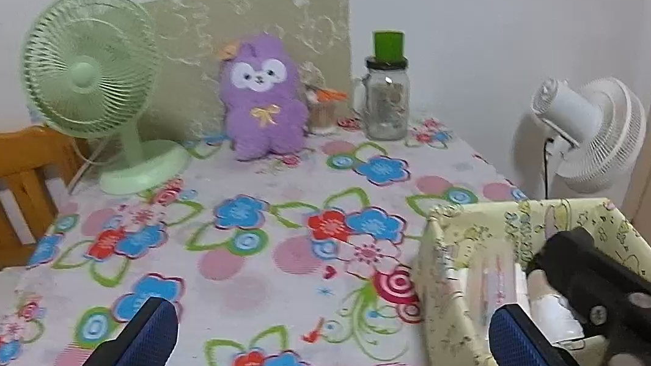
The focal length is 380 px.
At a constant speed, which of the green desk fan at pixel (90, 57) or the green lid at pixel (389, 43) would the camera reach later if heading straight for it? -> the green lid
To touch the green desk fan at pixel (90, 57), would the camera have to travel farther than the white floor fan at pixel (596, 123) is from it? -> no
Where would you grab the green desk fan at pixel (90, 57), its right or left side, to pull it in toward the middle of the image? -> right
If the wrist camera were aimed at the green desk fan at pixel (90, 57), which way should it pan to aim at the green lid at pixel (389, 43), left or right? -> right
Looking at this photo directly, which side of the picture is the white floor fan at pixel (596, 123) on, right or left? -> right
